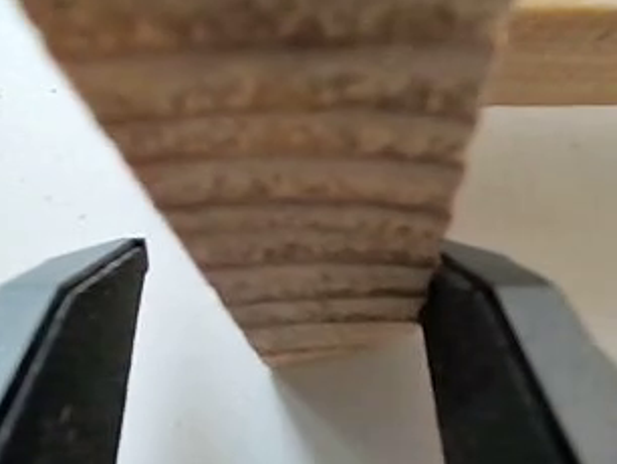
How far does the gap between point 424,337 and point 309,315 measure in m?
0.019

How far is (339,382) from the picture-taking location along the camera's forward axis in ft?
0.321

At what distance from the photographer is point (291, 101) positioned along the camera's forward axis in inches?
1.97

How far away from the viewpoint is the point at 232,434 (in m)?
0.094

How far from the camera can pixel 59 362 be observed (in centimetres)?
6.8

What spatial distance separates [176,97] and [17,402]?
35mm

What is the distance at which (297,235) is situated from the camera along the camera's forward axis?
66 millimetres

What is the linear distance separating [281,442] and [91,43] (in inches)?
2.72

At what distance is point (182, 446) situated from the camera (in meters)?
0.093

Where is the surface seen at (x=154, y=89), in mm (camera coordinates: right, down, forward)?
(-12, -11, 47)

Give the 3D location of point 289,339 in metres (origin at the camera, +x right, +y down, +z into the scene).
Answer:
(-0.003, 0.016, 0.093)

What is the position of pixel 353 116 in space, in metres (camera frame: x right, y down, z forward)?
(0.004, -0.010, 0.053)

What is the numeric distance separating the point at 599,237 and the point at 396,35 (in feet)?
0.250

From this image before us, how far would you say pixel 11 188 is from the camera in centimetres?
11.4

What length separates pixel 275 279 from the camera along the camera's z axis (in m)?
0.074

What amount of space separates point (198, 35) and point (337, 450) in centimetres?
7.0

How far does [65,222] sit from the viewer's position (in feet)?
0.361

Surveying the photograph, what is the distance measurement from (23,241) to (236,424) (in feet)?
0.167
